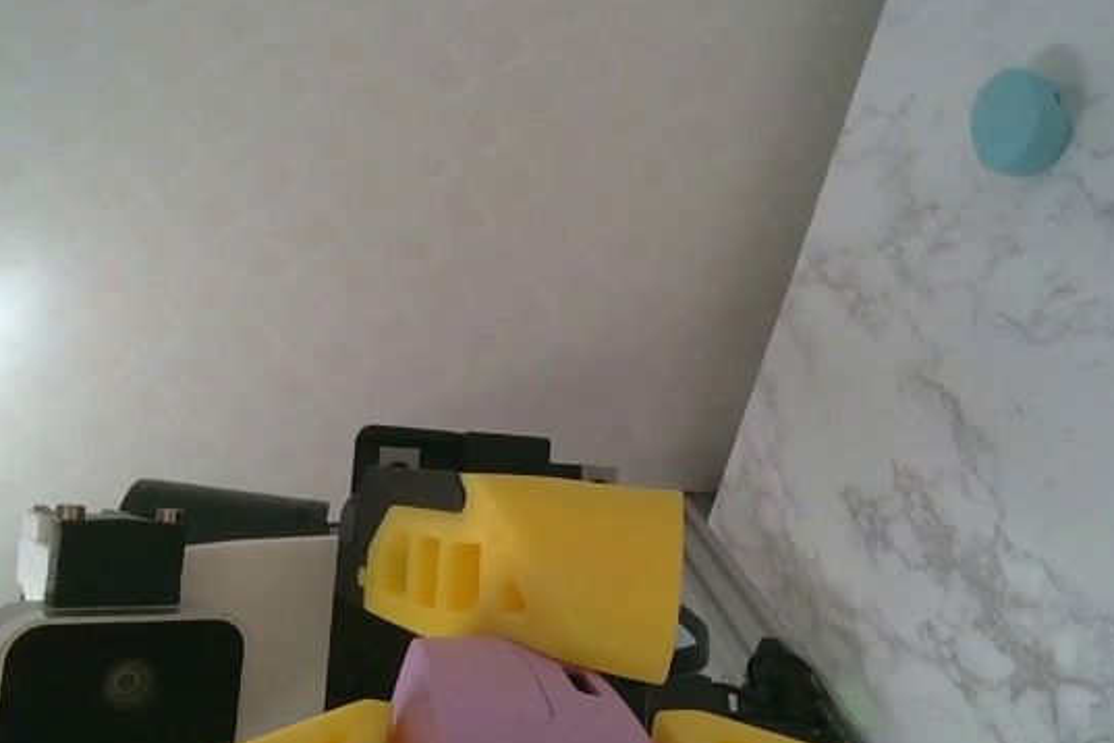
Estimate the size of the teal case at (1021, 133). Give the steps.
True span ≈ 5.6 cm
Opposite edges: (1021, 67), (1021, 177)
Span in pixels = 177 − 67 = 110 px
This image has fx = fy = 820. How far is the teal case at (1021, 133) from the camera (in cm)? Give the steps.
Depth = focal length × true span / span in pixels = 820 × 5.6 / 110 = 41.7 cm
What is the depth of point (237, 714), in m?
0.163
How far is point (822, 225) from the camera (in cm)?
63.3
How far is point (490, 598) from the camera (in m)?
0.112
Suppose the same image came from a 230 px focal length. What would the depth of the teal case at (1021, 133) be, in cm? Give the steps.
Depth = focal length × true span / span in pixels = 230 × 5.6 / 110 = 11.7 cm
